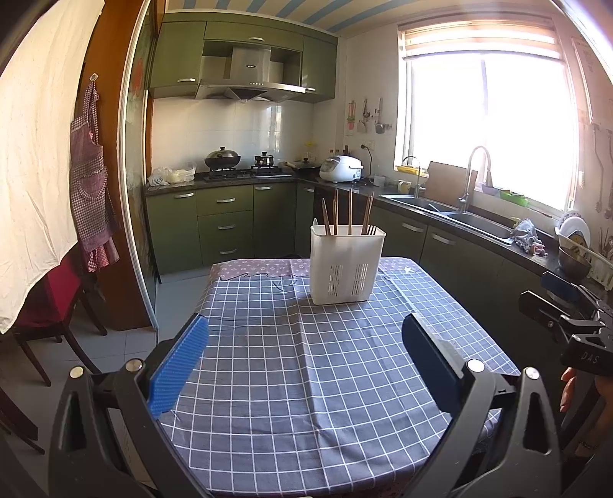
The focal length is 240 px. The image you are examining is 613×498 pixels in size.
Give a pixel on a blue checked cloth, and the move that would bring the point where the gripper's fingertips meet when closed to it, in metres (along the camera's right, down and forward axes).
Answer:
(306, 364), offset (0.004, 0.140, 0.206)

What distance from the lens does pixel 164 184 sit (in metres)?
1.607

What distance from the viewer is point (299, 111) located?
2.277 m

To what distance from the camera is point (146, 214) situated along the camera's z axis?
5.188ft

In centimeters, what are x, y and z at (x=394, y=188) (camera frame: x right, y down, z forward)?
(69.5, -48.4, 169.6)

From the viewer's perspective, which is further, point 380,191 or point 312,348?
point 380,191

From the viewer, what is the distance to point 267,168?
2074mm

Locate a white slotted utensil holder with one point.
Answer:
(346, 264)

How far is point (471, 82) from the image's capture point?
0.999 m

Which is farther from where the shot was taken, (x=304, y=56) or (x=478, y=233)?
(x=304, y=56)

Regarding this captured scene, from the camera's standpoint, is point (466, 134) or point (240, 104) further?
point (240, 104)

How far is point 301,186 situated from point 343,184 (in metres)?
0.420

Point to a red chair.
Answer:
[46, 302]

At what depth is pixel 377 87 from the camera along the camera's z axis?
1622 millimetres

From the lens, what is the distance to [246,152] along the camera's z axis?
85.47 inches

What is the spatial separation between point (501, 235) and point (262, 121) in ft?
7.469

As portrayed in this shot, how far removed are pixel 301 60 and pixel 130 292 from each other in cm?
233.4

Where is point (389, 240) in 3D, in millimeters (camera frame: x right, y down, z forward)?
(458, -58, 1218)

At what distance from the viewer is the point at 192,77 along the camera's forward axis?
1334 millimetres

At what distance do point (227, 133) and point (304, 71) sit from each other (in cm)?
95.4
